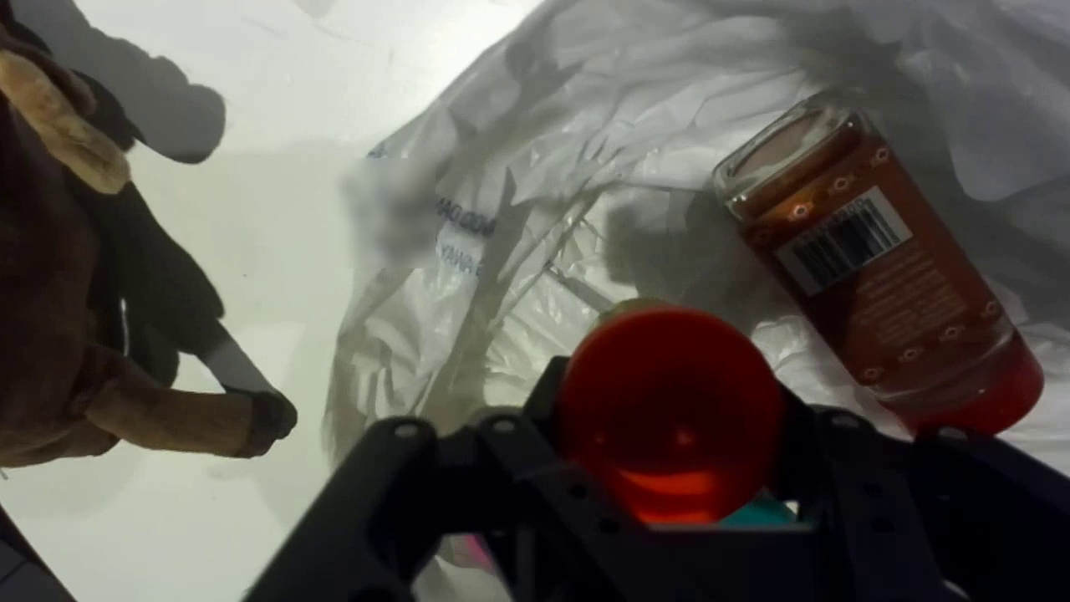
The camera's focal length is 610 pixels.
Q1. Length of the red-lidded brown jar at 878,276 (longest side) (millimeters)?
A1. 111 mm.

